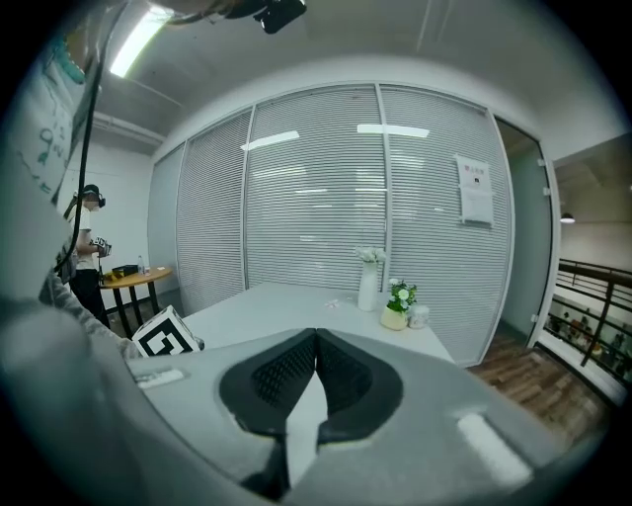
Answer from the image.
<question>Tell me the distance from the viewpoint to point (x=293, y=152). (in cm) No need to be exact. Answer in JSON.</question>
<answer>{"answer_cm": 104}</answer>
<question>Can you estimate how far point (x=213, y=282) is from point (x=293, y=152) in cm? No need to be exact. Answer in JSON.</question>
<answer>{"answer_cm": 141}</answer>
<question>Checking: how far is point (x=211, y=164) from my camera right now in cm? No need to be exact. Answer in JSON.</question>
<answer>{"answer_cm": 123}</answer>
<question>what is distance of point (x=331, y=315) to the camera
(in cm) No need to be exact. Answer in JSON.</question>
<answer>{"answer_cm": 65}</answer>
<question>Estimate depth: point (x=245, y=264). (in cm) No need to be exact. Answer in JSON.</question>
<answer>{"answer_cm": 120}</answer>
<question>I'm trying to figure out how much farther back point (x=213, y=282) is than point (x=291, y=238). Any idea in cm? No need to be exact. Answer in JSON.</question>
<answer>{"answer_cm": 22}</answer>
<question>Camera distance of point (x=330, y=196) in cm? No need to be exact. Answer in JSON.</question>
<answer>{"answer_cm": 101}</answer>
